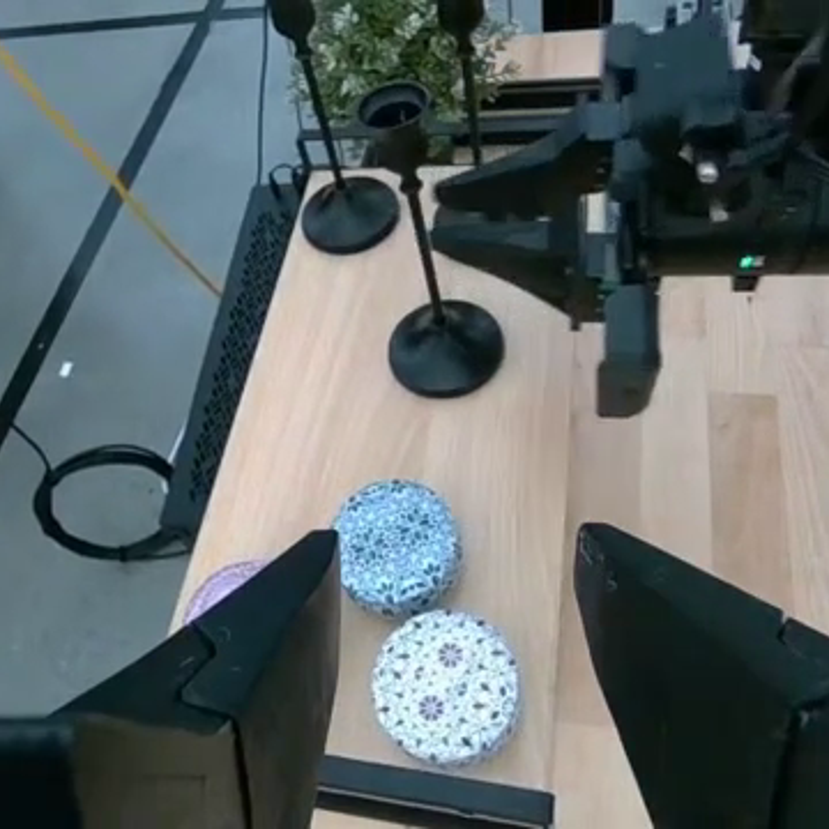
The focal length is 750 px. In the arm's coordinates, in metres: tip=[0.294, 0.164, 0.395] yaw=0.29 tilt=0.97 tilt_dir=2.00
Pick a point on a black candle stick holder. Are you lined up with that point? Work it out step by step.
Black candle stick holder: pixel (447, 344)
Spot straight below the gripper: (528, 791)
Error right in the image ~ -0.021 m
Error up in the image ~ 0.237 m
Image right, in the arm's axes = (cos(yaw), sin(yaw)) = (cos(0.29), sin(0.29)) = (0.958, 0.286)
Image up, in the arm's axes = (-sin(yaw), cos(yaw)) = (-0.286, 0.958)
Move = error right * image right + error up * image up = -0.021 * (0.958, 0.286) + 0.237 * (-0.286, 0.958) = (-0.088, 0.221) m
Goal = tip + move = (0.294, 0.164) + (-0.088, 0.221) = (0.206, 0.385) m
Length of the move = sqrt((-0.088)**2 + 0.221**2) = 0.238 m
Lined up (within 0.02 m)? 0.238 >= 0.02, so no
